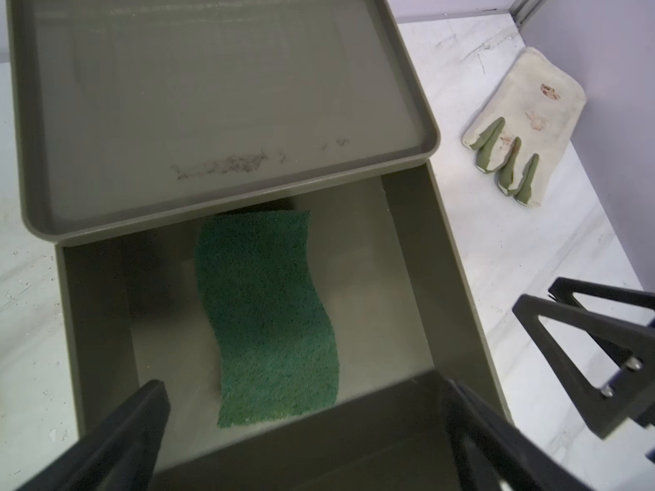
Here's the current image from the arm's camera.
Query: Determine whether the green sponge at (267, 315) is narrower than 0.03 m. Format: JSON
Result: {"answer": false}
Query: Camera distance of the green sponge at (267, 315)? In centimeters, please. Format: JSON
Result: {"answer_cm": 16.2}
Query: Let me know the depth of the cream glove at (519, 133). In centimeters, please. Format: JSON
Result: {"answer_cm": 43.6}
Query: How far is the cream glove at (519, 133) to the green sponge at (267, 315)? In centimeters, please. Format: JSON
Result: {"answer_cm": 48.9}
